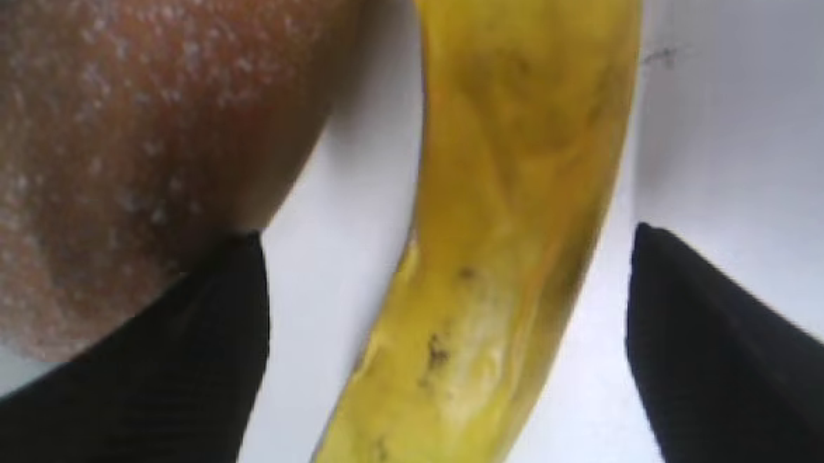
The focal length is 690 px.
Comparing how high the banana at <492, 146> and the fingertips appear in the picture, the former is higher.
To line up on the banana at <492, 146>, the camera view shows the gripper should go up.
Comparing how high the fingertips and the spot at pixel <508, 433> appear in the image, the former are higher.
